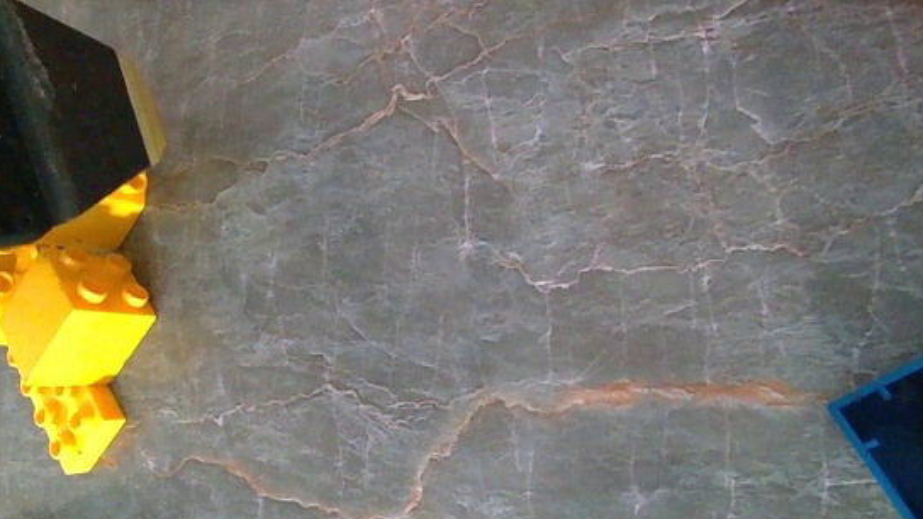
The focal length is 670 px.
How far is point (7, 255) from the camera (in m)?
0.26
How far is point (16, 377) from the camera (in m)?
0.29
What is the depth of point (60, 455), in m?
0.25
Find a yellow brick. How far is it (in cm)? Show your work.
Position in the image: (80, 314)
Edge pixels: (2, 316), (155, 316)
Apparent span = 155 − 2 = 153 px
Real span ≈ 5.4 cm
Distance = focal length × real span ÷ apparent span = 670 × 5.4 ÷ 153 = 23.6 cm
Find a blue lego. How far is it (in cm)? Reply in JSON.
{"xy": [920, 423], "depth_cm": 10.0}
